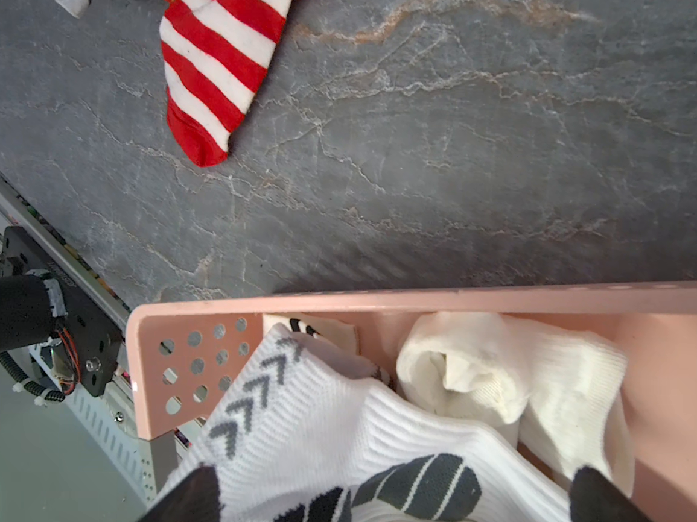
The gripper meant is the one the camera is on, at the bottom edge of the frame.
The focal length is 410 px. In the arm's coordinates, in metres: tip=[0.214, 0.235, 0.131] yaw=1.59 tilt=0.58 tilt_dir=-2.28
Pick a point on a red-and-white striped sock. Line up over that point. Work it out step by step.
Red-and-white striped sock: at (224, 22)
Going straight down, the gripper lands at: (467, 395)
Offset right in the image ≈ -0.157 m
Offset up in the image ≈ 0.168 m
Image right, in the arm's axes = (cos(yaw), sin(yaw)) = (cos(1.59), sin(1.59)) = (-0.019, 1.000)
Image up, in the arm's axes = (-sin(yaw), cos(yaw)) = (-1.000, -0.019)
Move = offset right × image right + offset up × image up = -0.157 × (-0.019, 1.000) + 0.168 × (-1.000, -0.019) = (-0.165, -0.160) m
Goal = tip + move = (0.214, 0.235) + (-0.165, -0.160) = (0.049, 0.075) m
Distance to move = √((-0.165)² + (-0.160)²) = 0.230 m
Lined up before the move (within 0.02 m)? 0.230 ≥ 0.02, so no
